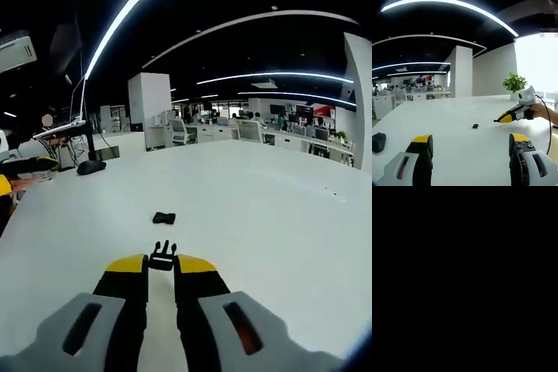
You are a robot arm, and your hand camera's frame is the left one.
Question: Is the white table near (x=287, y=225) more in the foreground than the spot at (x=286, y=194)?
Answer: Yep.

Question: Order the spot at (x=154, y=109) and the spot at (x=171, y=124) by distance to the camera: which is closest?
Answer: The spot at (x=171, y=124), it seems.

Question: Relative to the camera, is the spot at (x=134, y=126) farther off than the spot at (x=274, y=298)?
Answer: Yep.

